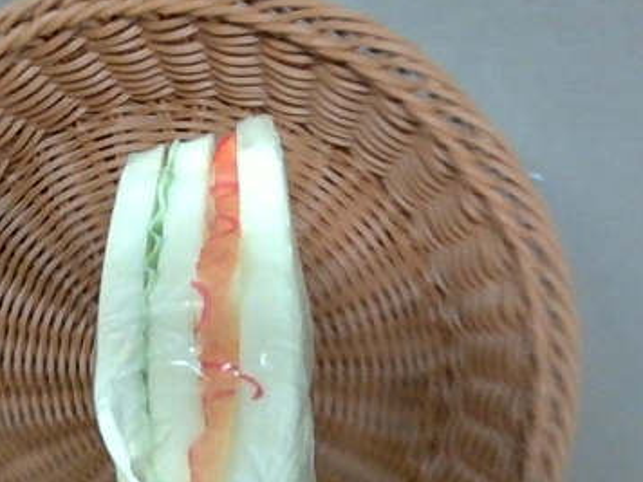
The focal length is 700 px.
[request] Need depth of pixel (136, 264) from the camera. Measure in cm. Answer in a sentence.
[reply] Pixel (136, 264) appears at a camera distance of 16.1 cm.
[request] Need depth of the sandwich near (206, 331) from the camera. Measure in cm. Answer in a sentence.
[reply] The sandwich near (206, 331) appears at a camera distance of 15.0 cm.
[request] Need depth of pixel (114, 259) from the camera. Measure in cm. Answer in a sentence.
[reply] Pixel (114, 259) appears at a camera distance of 16.3 cm.
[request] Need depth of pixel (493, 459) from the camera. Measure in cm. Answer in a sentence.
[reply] Pixel (493, 459) appears at a camera distance of 27.0 cm.
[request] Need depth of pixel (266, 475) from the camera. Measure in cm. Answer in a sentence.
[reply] Pixel (266, 475) appears at a camera distance of 13.6 cm.
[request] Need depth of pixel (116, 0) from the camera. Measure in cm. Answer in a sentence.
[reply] Pixel (116, 0) appears at a camera distance of 23.6 cm.
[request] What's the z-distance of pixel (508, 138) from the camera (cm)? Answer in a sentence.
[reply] The range from the camera to pixel (508, 138) is 30.3 cm.
